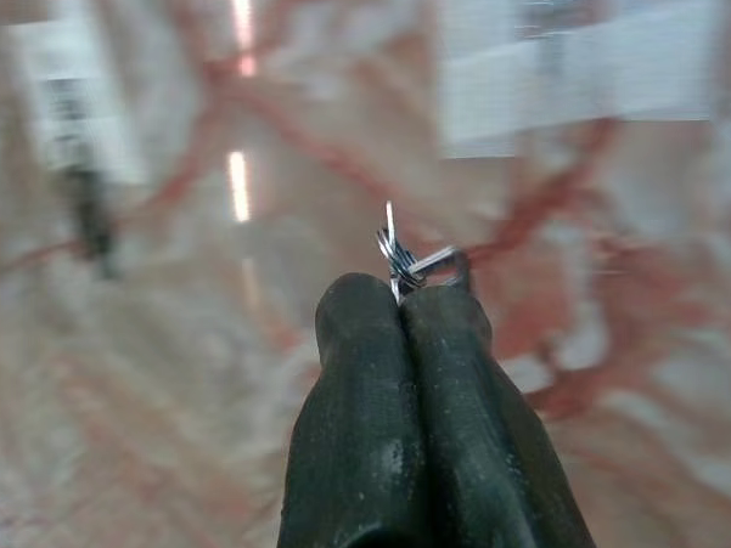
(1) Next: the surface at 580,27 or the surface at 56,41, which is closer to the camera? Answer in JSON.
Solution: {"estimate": "surface at 580,27"}
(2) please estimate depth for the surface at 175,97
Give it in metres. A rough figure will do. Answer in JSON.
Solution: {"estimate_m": 0.26}
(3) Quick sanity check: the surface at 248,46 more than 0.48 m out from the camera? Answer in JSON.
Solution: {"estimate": false}
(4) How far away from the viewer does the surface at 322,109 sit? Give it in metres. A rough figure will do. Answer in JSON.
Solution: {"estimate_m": 0.23}
